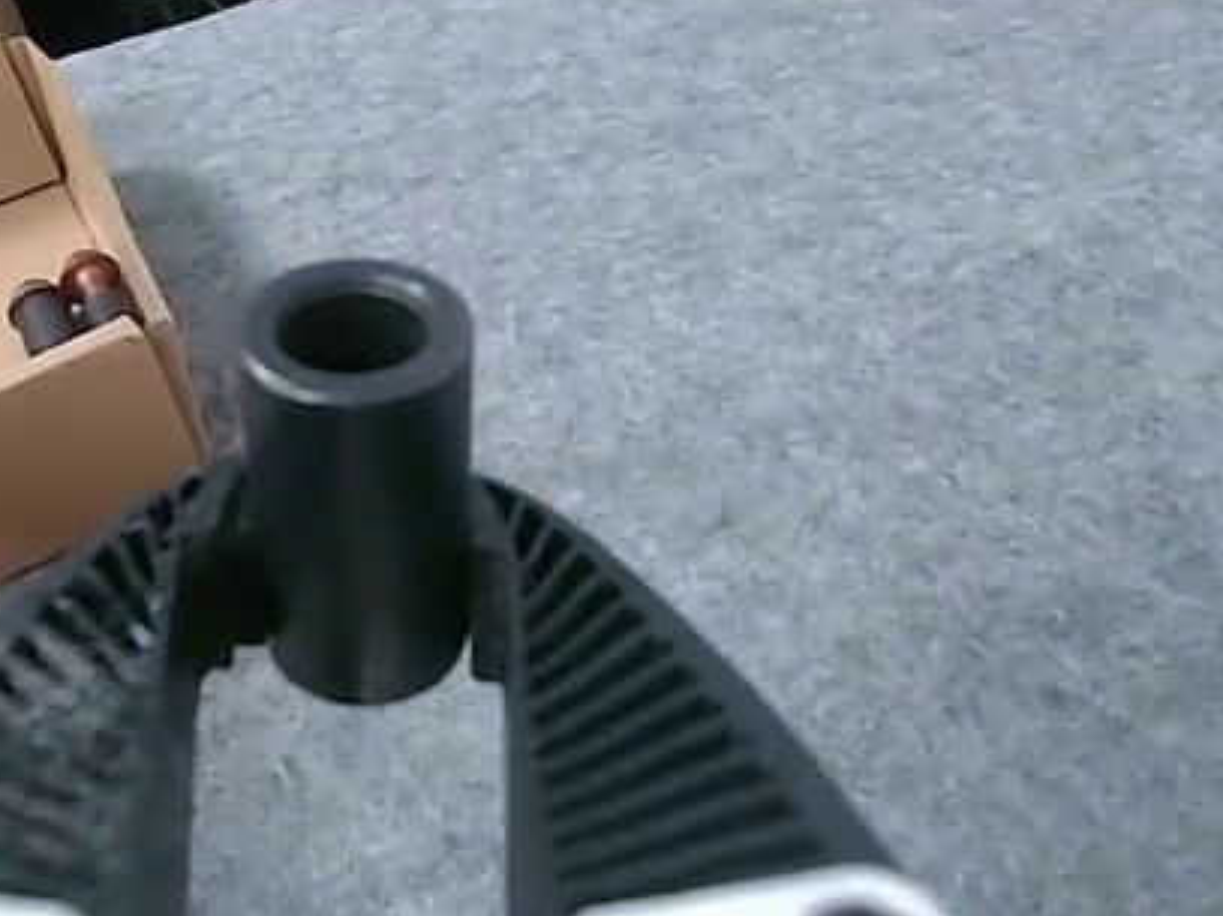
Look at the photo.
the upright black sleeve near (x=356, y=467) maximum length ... 43 millimeters
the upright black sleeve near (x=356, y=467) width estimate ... 20 millimeters
